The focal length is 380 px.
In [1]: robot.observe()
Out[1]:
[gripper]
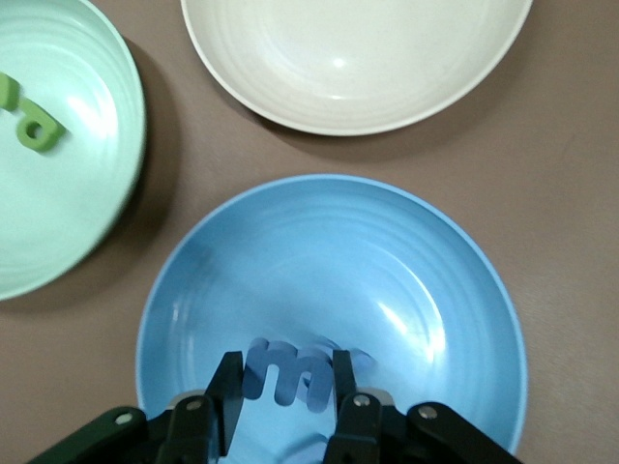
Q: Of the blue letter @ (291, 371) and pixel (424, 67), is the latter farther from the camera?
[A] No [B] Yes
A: [B]
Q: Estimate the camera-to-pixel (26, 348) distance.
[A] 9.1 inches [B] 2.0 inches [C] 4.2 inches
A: [A]
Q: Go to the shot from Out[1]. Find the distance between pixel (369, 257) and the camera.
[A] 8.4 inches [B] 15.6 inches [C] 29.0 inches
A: [A]
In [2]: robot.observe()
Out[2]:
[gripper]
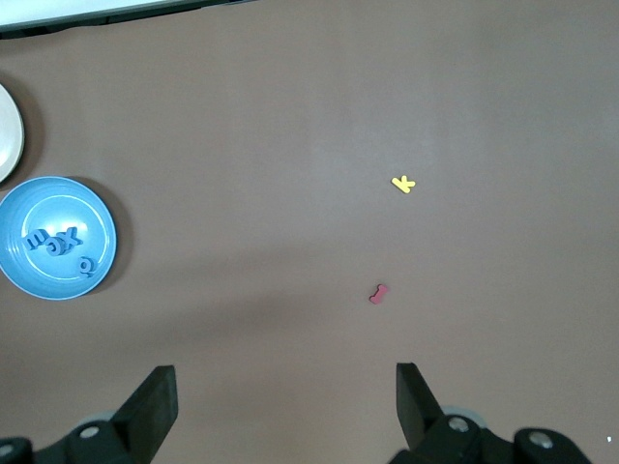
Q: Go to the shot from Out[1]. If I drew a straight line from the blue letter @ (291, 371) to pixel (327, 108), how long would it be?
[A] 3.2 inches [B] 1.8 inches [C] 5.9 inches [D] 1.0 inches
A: [C]
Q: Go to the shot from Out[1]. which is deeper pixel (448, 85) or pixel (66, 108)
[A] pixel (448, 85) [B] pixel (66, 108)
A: [B]
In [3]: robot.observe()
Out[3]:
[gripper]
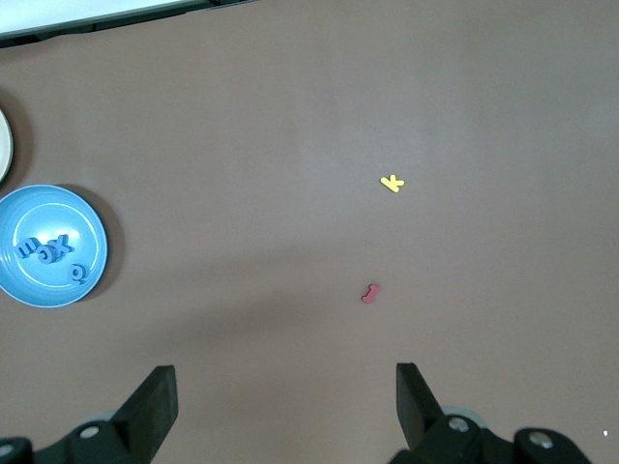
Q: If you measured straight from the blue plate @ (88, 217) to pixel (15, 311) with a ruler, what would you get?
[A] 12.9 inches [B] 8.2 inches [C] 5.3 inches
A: [B]
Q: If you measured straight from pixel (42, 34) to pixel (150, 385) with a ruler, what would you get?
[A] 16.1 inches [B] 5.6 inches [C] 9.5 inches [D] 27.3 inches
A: [D]
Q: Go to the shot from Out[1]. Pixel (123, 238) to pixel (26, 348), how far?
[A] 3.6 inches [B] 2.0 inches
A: [A]
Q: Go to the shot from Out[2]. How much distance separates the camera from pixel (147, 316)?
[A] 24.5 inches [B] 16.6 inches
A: [A]
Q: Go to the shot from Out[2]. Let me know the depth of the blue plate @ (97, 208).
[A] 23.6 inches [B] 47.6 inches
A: [A]
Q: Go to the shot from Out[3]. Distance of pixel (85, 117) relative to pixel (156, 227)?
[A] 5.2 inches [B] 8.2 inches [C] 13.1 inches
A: [B]
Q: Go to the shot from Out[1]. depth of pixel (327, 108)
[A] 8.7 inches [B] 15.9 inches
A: [A]
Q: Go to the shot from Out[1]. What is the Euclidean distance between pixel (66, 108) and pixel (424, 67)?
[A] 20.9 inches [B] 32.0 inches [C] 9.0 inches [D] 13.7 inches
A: [C]
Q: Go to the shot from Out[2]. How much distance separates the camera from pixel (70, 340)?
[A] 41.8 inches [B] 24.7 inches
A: [B]
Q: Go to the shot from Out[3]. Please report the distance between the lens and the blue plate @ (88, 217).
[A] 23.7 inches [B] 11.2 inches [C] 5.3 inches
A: [A]
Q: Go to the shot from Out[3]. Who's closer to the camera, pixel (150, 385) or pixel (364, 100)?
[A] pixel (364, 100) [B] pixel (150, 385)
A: [B]
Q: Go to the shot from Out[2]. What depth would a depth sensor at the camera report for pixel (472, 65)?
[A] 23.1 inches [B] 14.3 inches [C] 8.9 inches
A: [A]
